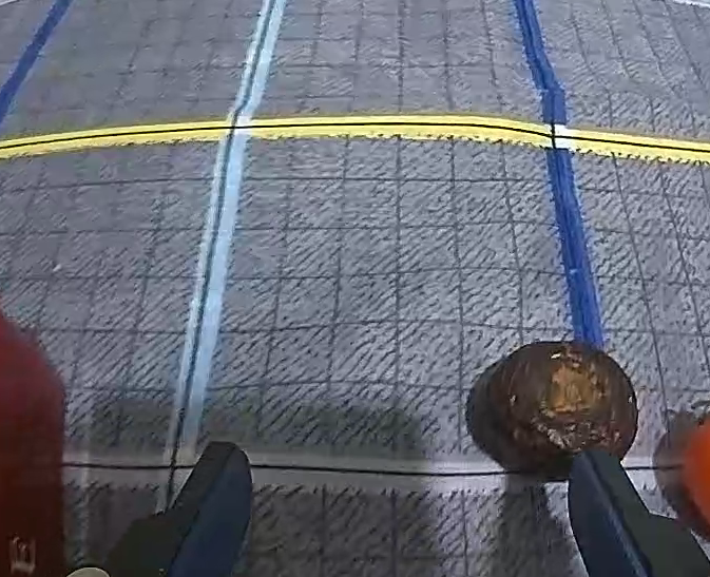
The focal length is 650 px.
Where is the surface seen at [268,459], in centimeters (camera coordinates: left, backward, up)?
(2.1, -14.9, -4.0)

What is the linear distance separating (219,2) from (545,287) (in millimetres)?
179

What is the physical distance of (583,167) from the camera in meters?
0.20

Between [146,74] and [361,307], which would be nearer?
[361,307]

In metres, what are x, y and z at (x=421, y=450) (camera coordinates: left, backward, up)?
(-0.015, -0.149, -0.038)

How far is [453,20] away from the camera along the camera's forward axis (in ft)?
0.77

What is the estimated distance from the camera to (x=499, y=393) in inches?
5.48

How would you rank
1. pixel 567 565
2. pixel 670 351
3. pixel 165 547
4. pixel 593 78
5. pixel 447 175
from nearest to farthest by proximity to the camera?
1. pixel 165 547
2. pixel 567 565
3. pixel 670 351
4. pixel 447 175
5. pixel 593 78

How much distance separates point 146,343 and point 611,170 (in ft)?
0.49

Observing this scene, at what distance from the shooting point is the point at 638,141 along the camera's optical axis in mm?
200

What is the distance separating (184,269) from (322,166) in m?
0.05

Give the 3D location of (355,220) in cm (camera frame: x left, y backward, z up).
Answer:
(0.0, -18.5, 1.9)

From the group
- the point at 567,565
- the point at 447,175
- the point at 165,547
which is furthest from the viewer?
the point at 447,175

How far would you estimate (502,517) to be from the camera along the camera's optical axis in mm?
140

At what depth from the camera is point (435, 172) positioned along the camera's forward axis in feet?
0.64

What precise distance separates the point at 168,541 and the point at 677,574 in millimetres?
72

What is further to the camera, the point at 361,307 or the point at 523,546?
the point at 361,307

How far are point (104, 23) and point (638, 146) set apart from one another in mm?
218

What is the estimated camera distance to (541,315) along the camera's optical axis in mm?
167

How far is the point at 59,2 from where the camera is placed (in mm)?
259

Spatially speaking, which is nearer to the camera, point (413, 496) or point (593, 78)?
point (413, 496)

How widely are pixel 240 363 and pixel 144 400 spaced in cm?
2.7

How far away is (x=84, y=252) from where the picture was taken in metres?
0.18
